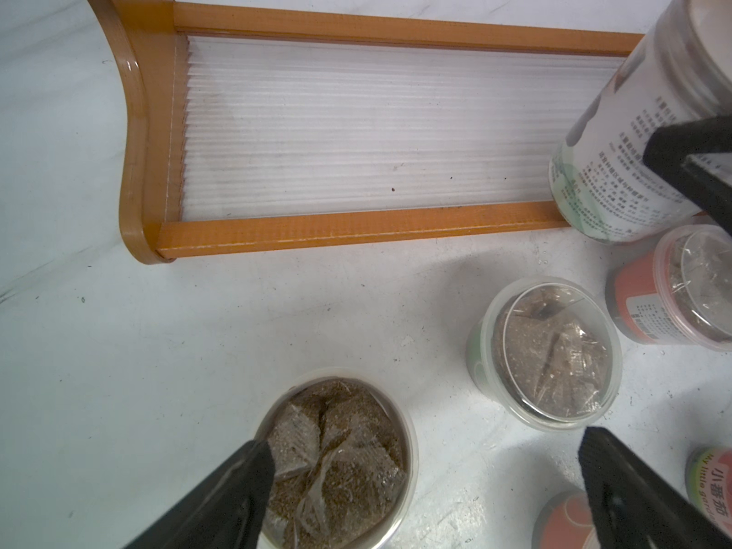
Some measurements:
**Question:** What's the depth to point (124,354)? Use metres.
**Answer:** 0.200 metres

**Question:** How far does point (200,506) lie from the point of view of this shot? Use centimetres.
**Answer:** 7.3 centimetres

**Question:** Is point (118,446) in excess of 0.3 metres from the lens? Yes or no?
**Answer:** No

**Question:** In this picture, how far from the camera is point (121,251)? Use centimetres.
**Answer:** 21.6 centimetres

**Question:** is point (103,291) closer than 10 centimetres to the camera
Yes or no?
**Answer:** No

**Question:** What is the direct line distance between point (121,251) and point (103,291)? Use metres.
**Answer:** 0.025 metres

